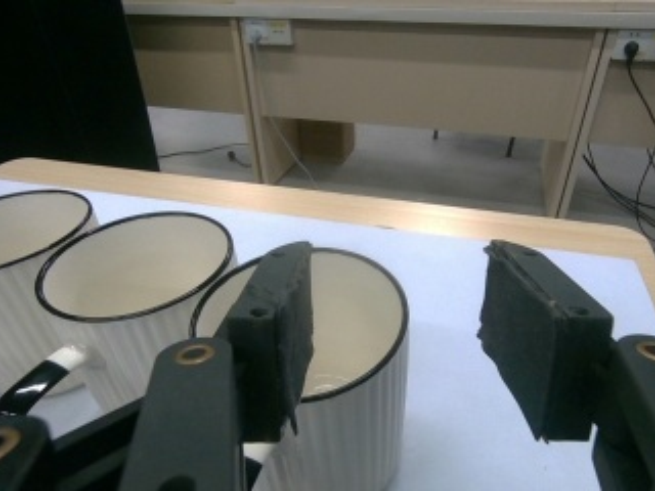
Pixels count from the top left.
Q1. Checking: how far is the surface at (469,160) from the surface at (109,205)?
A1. Straight line: 193.9 centimeters.

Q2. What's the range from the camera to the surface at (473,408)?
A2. 24.4 centimeters or so.

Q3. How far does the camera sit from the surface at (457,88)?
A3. Estimated at 147.7 centimeters.

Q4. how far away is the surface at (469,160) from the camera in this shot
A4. About 213.9 centimeters from the camera.

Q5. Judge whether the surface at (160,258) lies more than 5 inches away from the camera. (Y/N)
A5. Y

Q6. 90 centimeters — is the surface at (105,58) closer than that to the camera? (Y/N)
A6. N

